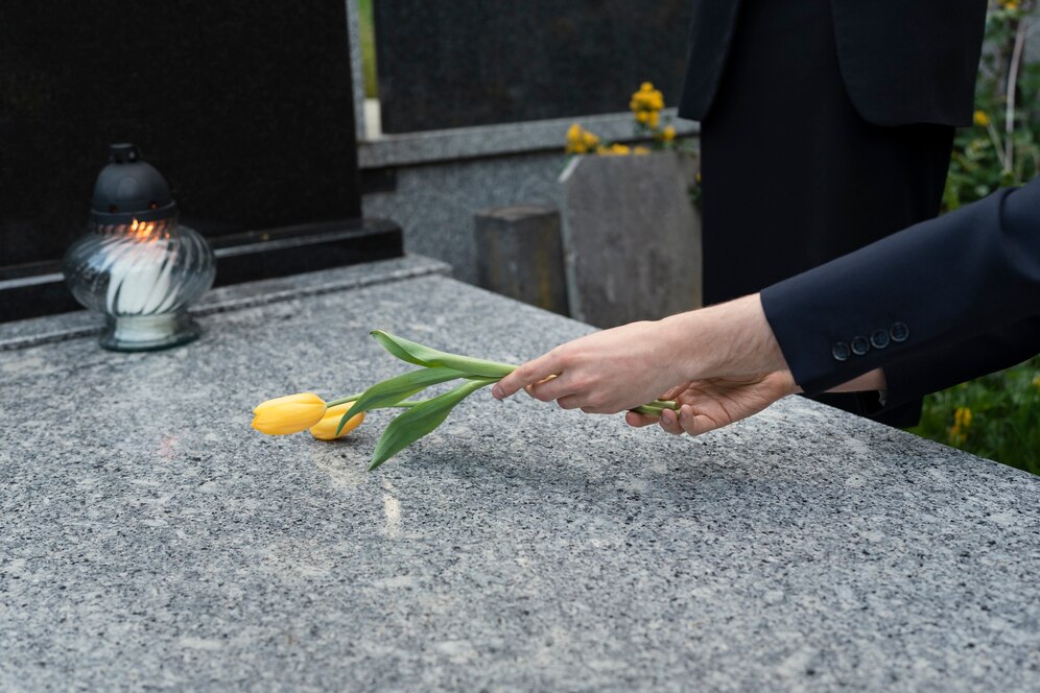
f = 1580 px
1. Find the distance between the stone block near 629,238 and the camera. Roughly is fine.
The depth is 256 cm.
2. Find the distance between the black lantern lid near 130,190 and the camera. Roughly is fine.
The depth is 156 cm.
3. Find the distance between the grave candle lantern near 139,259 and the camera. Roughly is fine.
The depth is 158 cm.
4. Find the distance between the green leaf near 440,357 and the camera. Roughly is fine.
The depth is 123 cm.
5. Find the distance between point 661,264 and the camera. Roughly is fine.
The depth is 261 cm.
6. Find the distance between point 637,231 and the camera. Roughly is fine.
The depth is 257 cm.
